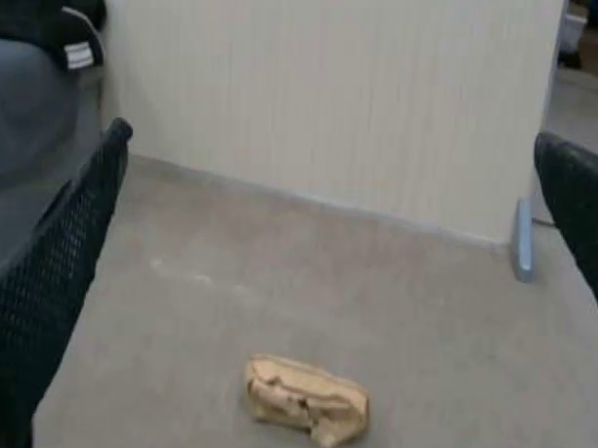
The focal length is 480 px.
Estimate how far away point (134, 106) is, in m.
1.368
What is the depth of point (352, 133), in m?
1.255
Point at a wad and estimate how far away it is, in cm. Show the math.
Location: (307, 399)
Edge pixels: (244, 375), (367, 427)
Size in pixels = √((367 − 244)² + (427 − 375)²) = 134 px
Physical size ≈ 18.4 cm
Distance = focal length × physical size ÷ size in pixels = 480 × 18.4 ÷ 134 = 65.9 cm
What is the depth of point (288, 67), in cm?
125.1
